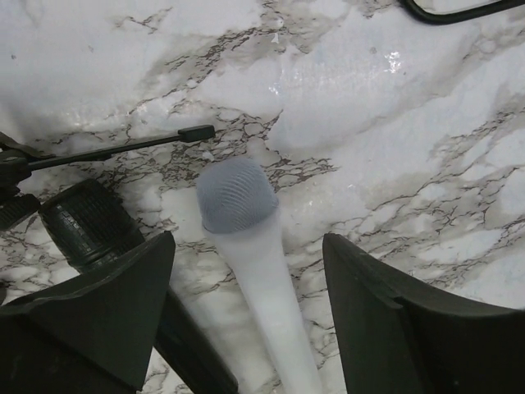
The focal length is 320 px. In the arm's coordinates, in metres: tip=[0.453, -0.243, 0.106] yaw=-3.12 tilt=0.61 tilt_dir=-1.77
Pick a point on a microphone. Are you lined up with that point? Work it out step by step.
Microphone: pixel (235, 194)
Going straight down, the gripper lands at: (240, 204)
Error right in the picture: about -0.003 m
Error up in the picture: about 0.006 m
Picture right, in the arm's axes = (cos(yaw), sin(yaw)) = (cos(-3.12), sin(-3.12)) = (-1.000, -0.022)
Picture up, in the arm's axes = (-sin(yaw), cos(yaw)) = (0.022, -1.000)
Move = error right * picture right + error up * picture up = -0.003 * (-1.000, -0.022) + 0.006 * (0.022, -1.000) = (0.003, -0.006) m
Goal = tip + move = (0.453, -0.243) + (0.003, -0.006) = (0.456, -0.249) m
Distance to move = sqrt(0.003^2 + (-0.006)^2) = 0.007 m
Lined up (within 0.02 m)? 0.007 < 0.02, so yes
